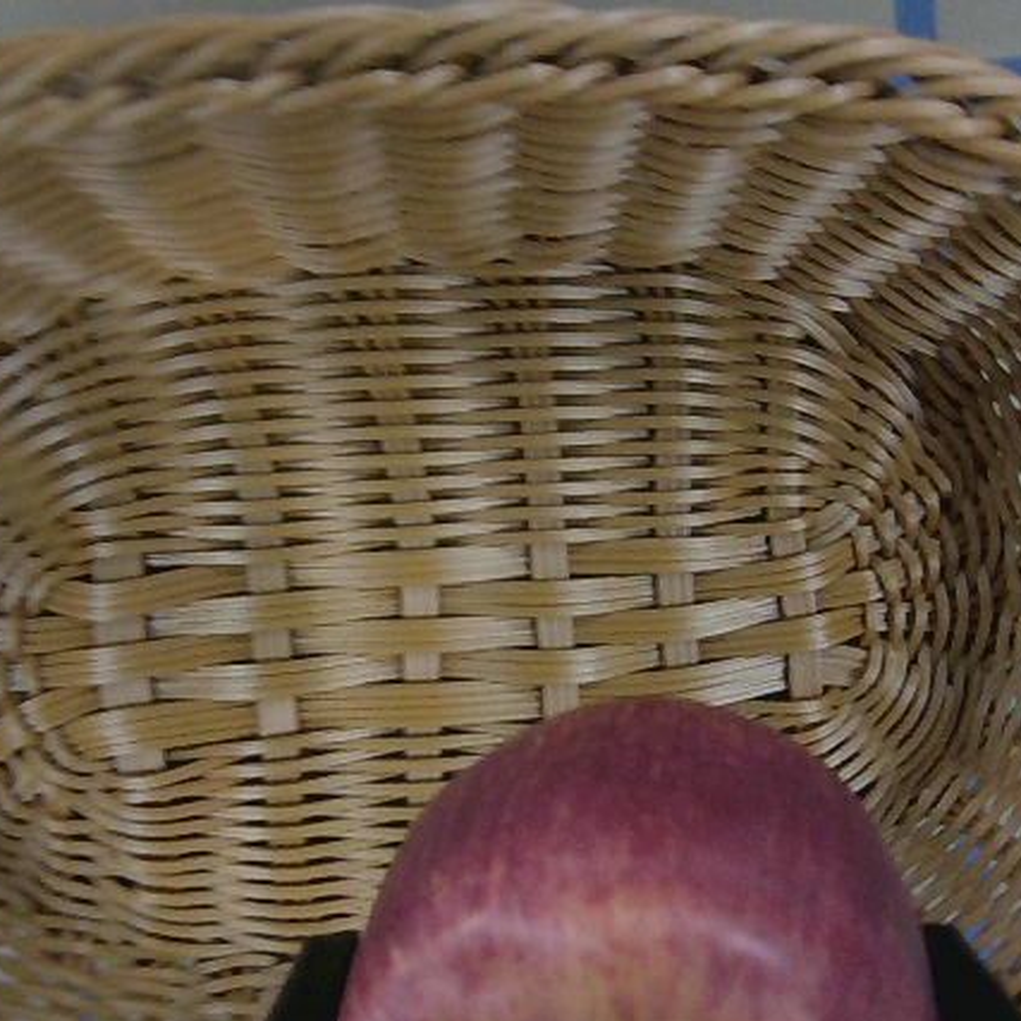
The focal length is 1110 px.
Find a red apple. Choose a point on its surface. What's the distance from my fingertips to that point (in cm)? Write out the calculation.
Where the fingertips would meet: at (624, 974), depth ≈ 16.0 cm
Red apple: at (642, 938), depth ≈ 10.7 cm
Ahead = object depth − fingertip depth = 10.7 − 16.0 = -5.3 cm
Right of the fingertips ≈ -0.2 cm
Down from the fingertips ≈ -2.3 cm
Straight-line distance = √(ahead² + right² + down²) = √((-5.3)² + (-0.2)² + (-2.3)²) = 5.8 cm
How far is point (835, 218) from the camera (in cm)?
24.0
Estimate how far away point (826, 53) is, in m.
0.196
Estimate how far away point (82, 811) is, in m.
0.266
